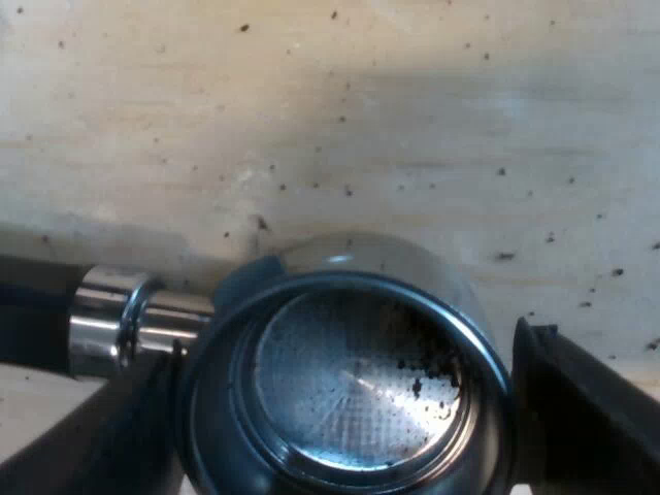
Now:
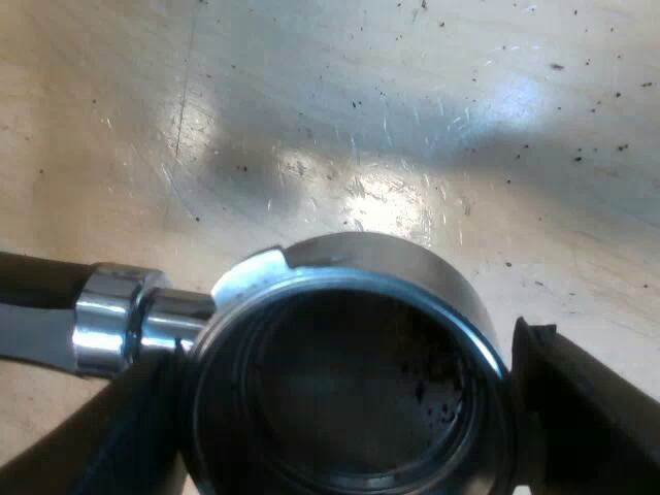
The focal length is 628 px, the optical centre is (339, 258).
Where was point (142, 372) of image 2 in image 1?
on the gripper
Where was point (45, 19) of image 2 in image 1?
out of view
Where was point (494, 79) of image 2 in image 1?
hidden
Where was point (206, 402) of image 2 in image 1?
on the gripper
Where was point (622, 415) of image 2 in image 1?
on the gripper
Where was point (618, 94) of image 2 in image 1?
[616, 268]
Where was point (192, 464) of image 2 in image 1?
on the gripper
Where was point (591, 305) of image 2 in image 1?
out of view
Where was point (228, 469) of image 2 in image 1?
on the gripper
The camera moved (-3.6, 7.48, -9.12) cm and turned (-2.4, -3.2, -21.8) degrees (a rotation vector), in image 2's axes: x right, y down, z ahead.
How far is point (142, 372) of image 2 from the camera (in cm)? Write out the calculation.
Same point in image 1: it moves with the camera, so can't triangulate
Depth ≈ 9.7 cm
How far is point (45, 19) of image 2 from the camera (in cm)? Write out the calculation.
Same point in image 1: out of view, so can't triangulate
Depth ≈ 29.1 cm
